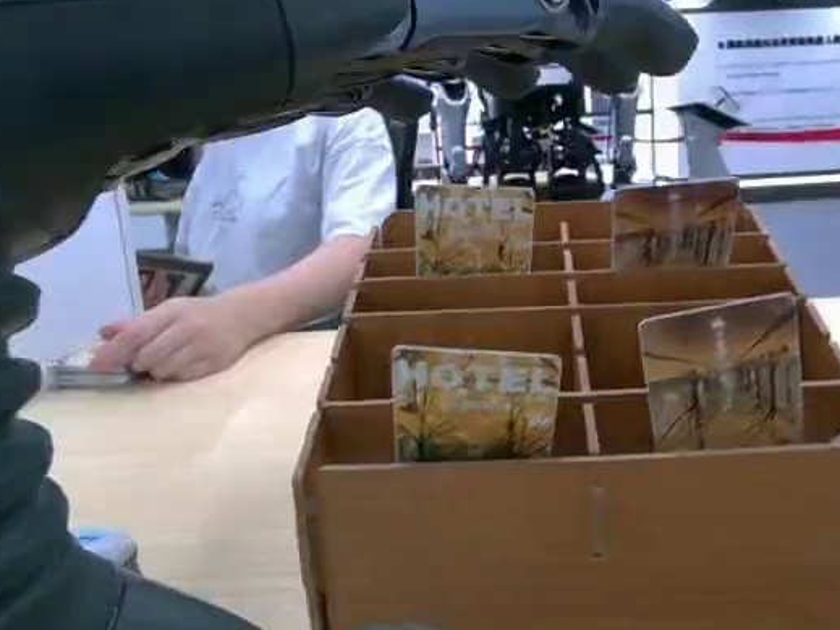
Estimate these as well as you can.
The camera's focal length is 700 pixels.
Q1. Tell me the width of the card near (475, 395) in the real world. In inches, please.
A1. 2.2 inches

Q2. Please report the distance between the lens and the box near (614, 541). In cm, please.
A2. 24.2 centimeters

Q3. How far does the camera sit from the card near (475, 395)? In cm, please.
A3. 23.5 centimeters

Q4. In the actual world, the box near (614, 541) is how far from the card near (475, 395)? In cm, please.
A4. 7.2 centimeters

